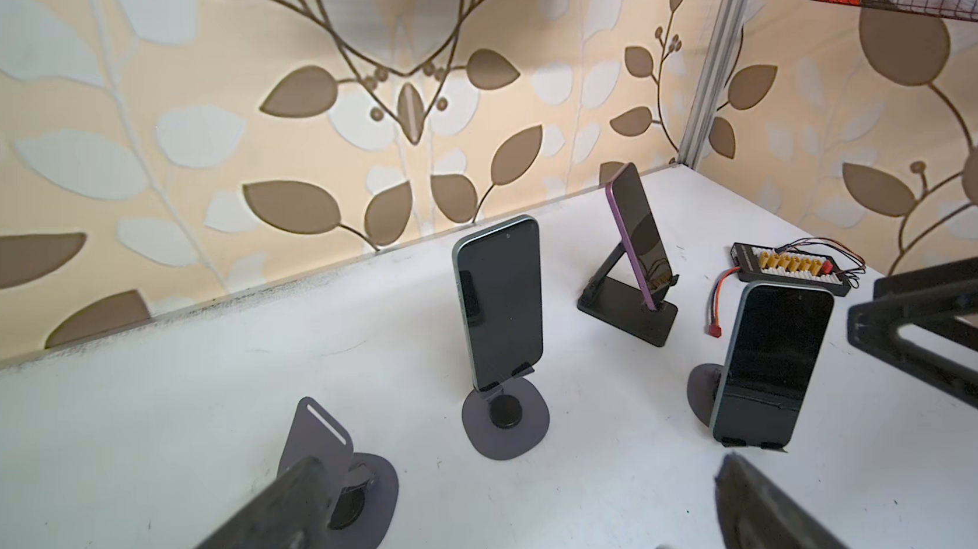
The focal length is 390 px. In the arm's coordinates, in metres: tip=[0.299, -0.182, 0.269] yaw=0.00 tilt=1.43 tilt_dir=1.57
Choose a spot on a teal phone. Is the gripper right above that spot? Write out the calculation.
Teal phone: pixel (771, 359)
Spot straight below the gripper: below the picture
Gap right in the picture ≈ 0.220 m
Gap up in the picture ≈ 0.176 m
Picture right, in the arm's axes = (cos(yaw), sin(yaw)) = (cos(0.00), sin(0.00)) = (1.000, 0.000)
Picture up, in the arm's axes = (-sin(yaw), cos(yaw)) = (0.000, 1.000)
Move = gap right * picture right + gap up * picture up = 0.220 * (1.000, 0.000) + 0.176 * (0.000, 1.000) = (0.220, 0.176) m
Target = tip + move = (0.299, -0.182) + (0.220, 0.176) = (0.519, -0.006) m
Distance to move = sqrt(0.220^2 + 0.176^2) = 0.282 m
Lined up (within 0.02 m)? 0.282 >= 0.02, so no
